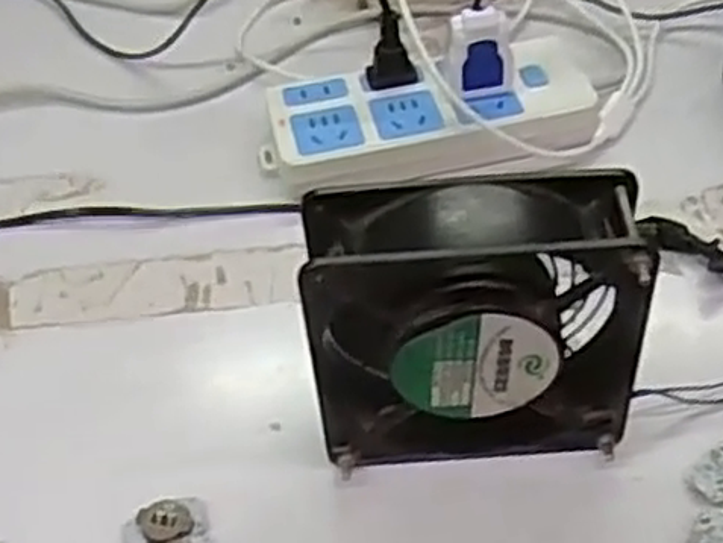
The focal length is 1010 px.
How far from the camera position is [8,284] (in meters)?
0.500

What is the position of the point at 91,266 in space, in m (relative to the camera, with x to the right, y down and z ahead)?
(-0.133, -0.003, 0.505)

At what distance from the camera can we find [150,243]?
0.512 meters

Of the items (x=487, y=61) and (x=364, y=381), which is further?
(x=487, y=61)

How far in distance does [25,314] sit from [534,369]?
0.253 metres

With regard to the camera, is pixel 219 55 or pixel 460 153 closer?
pixel 460 153

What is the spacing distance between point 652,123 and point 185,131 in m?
0.257

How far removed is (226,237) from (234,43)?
166mm

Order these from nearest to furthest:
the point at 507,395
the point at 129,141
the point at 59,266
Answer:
the point at 507,395 < the point at 59,266 < the point at 129,141

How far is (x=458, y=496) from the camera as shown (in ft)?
1.345

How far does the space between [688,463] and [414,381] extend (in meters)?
0.120

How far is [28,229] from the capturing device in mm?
529

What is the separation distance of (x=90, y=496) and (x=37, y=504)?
0.82 inches

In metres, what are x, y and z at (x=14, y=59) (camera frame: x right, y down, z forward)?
(-0.211, -0.128, 0.623)

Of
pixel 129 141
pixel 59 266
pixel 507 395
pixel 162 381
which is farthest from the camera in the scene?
pixel 129 141

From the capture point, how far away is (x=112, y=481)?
41.9 centimetres

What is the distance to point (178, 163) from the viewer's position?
55.4 cm

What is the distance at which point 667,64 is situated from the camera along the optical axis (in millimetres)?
575

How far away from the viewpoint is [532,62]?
0.557 m

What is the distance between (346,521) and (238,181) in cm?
20.7

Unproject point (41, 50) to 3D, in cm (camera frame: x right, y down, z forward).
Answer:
(-19.6, -13.5, 62.7)

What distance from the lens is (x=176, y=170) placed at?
549mm
